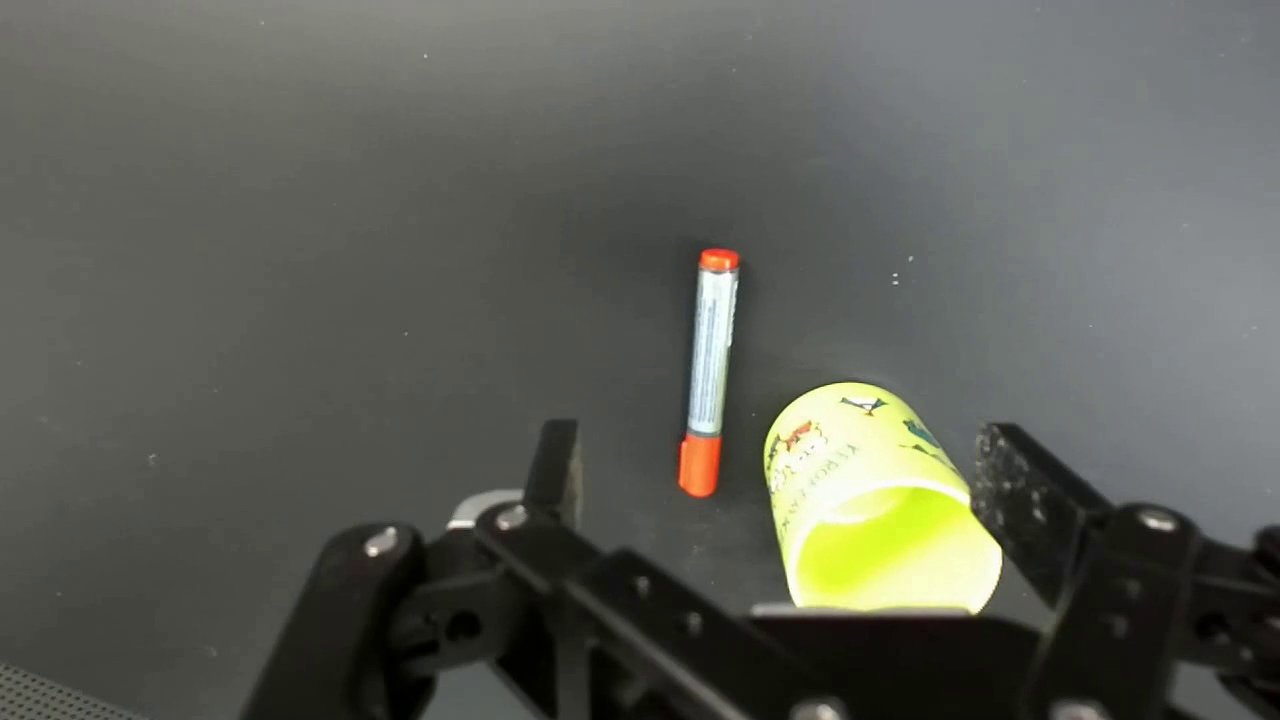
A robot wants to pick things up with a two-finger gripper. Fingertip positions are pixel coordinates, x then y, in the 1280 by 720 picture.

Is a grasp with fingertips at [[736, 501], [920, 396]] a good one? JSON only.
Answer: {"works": false, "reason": "slips"}

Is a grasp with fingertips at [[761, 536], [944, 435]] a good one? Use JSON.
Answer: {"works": true}

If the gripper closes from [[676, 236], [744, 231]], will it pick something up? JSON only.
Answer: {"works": false, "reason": "slips"}

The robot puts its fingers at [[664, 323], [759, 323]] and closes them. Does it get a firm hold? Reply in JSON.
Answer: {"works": true}

